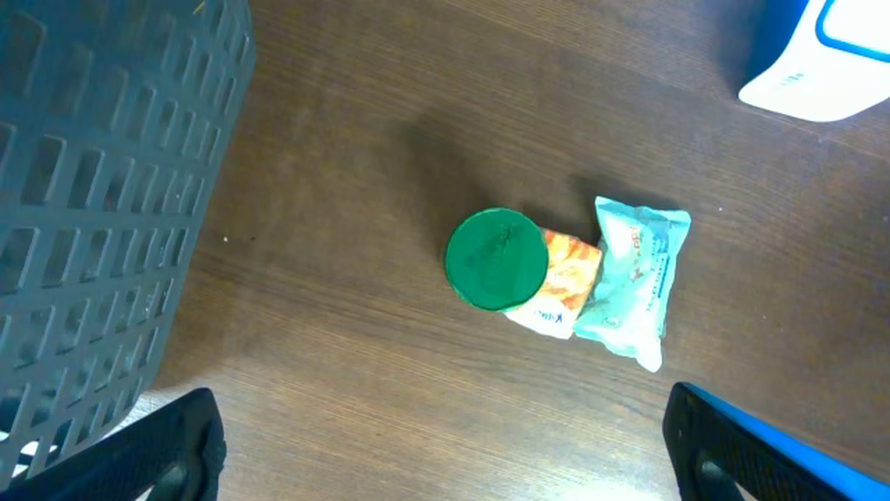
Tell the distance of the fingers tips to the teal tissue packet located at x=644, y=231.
Estimated at 0.292 meters.

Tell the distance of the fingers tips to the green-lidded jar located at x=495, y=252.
Estimated at 0.196 meters.

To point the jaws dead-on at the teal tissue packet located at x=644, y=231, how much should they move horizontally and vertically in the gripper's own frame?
It's 0.150 meters to the right and 0.064 meters down.

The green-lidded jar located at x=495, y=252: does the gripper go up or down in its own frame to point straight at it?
In the tool frame, pointing straight at the green-lidded jar located at x=495, y=252 requires the gripper to move down.

